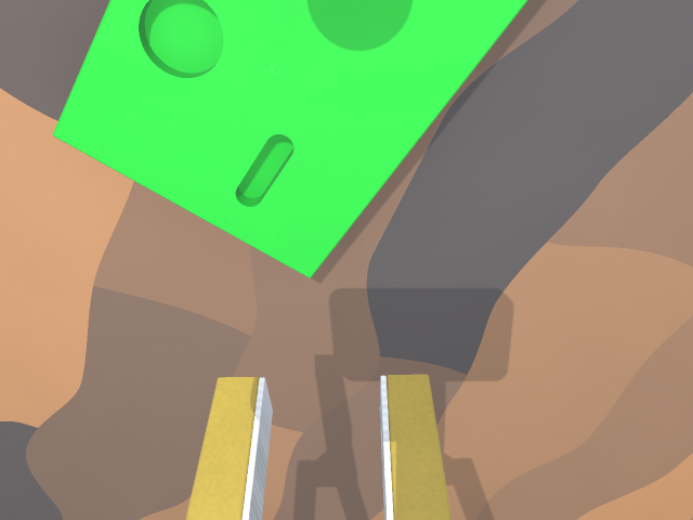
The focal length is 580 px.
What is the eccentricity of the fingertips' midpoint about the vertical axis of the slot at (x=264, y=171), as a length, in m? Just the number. 0.025
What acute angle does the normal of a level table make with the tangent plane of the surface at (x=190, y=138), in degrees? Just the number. 90
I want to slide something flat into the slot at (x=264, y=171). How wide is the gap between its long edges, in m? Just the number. 0.008
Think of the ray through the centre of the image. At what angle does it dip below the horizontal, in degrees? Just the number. 58
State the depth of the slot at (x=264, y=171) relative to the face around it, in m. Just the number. 0.006
